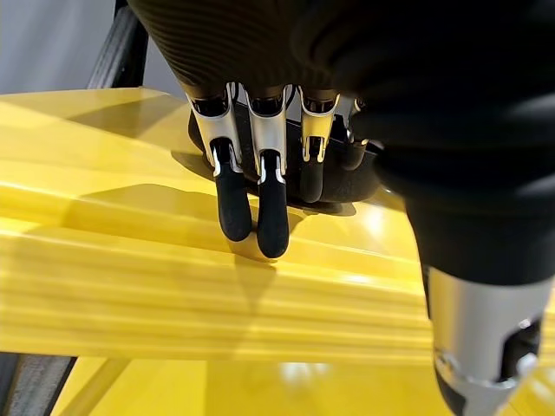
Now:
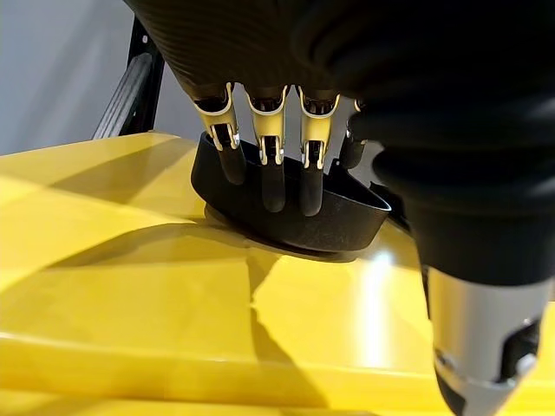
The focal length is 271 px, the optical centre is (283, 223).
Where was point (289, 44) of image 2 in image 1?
on the gripper
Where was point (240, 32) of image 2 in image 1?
on the gripper
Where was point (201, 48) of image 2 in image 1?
on the gripper
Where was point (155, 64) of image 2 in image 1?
hidden
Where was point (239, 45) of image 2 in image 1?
on the gripper
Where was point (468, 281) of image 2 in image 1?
on the gripper
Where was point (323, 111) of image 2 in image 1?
on the gripper
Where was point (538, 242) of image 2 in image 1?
on the gripper
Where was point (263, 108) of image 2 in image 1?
on the gripper
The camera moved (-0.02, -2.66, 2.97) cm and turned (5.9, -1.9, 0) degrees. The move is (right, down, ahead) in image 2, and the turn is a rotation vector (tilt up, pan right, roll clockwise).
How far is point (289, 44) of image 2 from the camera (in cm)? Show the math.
In image 1: it moves with the camera, so can't triangulate
Depth ≈ 6.7 cm
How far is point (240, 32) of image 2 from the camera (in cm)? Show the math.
In image 1: it moves with the camera, so can't triangulate
Depth ≈ 6.6 cm
